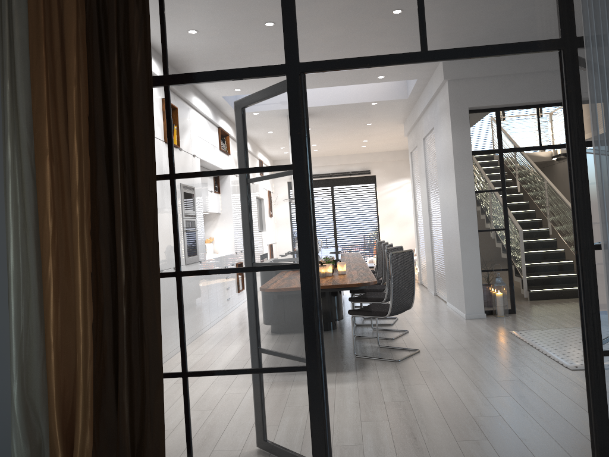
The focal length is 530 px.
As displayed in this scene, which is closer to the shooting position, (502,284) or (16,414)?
(16,414)

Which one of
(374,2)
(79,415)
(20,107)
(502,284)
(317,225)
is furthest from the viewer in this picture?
(317,225)

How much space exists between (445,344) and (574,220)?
10.1ft

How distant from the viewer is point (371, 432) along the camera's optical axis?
129 inches

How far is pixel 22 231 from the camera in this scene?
254 cm

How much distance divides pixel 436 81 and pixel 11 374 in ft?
20.8

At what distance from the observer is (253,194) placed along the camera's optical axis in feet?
9.01

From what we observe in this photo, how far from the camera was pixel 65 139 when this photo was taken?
98.8 inches

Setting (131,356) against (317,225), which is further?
(317,225)

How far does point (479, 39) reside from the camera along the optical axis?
267 centimetres

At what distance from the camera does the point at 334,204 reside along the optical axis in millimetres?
15378

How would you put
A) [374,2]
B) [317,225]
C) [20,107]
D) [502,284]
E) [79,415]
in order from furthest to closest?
[317,225] > [502,284] > [374,2] > [20,107] > [79,415]

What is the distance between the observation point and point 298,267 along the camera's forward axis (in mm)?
2713

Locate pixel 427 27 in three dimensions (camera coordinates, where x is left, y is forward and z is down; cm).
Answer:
(-63, 270, -96)

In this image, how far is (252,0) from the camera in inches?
109

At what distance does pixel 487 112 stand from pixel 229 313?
17.7ft

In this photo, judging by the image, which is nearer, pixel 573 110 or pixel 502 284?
pixel 573 110

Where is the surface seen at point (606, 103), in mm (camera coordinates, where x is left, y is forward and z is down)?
(-1354, 2365, -500)

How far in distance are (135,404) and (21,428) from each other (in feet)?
1.86

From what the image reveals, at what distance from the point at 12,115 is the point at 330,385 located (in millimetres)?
3034

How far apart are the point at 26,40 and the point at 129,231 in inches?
42.7

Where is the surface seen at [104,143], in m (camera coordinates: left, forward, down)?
(0.94, 2.48, -0.34)

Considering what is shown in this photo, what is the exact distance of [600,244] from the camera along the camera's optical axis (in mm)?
2606
